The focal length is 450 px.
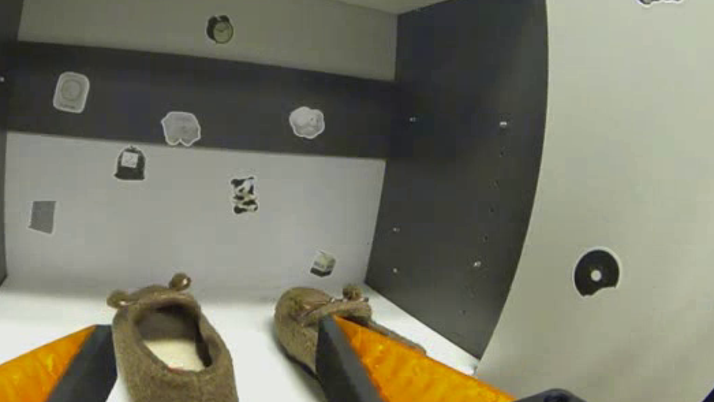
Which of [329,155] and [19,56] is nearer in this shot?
[19,56]

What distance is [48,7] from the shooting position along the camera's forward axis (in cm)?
36.0

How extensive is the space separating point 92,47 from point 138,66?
0.207 ft

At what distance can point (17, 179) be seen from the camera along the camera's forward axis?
40.7cm

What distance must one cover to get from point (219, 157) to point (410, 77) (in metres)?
0.29

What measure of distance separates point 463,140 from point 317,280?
31.6cm

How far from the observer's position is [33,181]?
1.373 feet

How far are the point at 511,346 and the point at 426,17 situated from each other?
46.9cm

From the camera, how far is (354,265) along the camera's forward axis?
26.88 inches

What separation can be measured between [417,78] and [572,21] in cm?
26.9

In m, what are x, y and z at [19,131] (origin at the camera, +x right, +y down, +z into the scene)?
(-0.389, -0.081, 0.393)

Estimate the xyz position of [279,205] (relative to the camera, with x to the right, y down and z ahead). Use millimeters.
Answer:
(-104, 8, 585)

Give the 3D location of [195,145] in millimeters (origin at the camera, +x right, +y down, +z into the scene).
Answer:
(-197, -76, 506)

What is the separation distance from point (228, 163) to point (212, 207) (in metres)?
0.07

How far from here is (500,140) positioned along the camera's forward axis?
47.8 centimetres

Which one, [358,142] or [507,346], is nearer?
[507,346]

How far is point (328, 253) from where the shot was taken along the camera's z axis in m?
0.65

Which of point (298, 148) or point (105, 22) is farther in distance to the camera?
point (298, 148)

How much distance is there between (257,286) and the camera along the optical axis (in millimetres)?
613

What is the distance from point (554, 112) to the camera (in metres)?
0.39

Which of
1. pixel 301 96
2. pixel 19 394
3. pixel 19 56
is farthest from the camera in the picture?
pixel 301 96

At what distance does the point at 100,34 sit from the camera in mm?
405

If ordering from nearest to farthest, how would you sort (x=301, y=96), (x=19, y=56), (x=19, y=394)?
1. (x=19, y=394)
2. (x=19, y=56)
3. (x=301, y=96)
